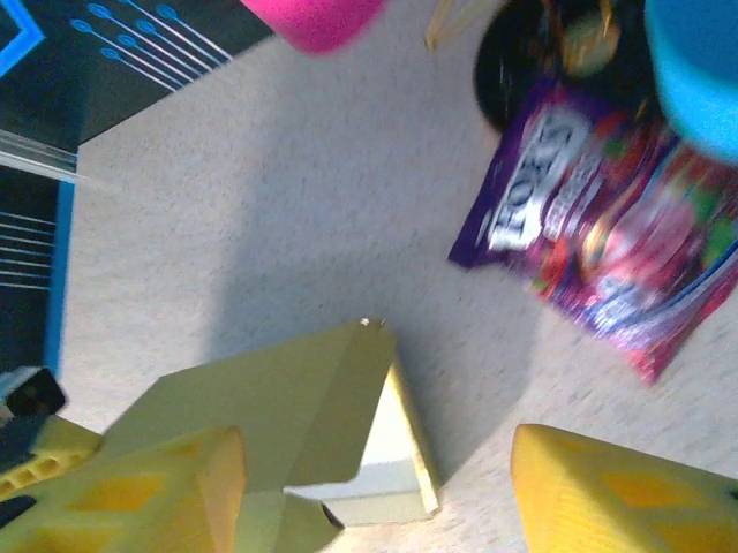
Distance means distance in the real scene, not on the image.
### From the spot at pixel (254, 533), how far is the spot at pixel (215, 519)?
4.7 inches.

### Checking: how far is the spot at pixel (625, 324) from my camera right now?
9.9 inches.

### Which one is more distant from the lens: the spot at pixel (215, 519) or the spot at pixel (471, 372)?
The spot at pixel (471, 372).

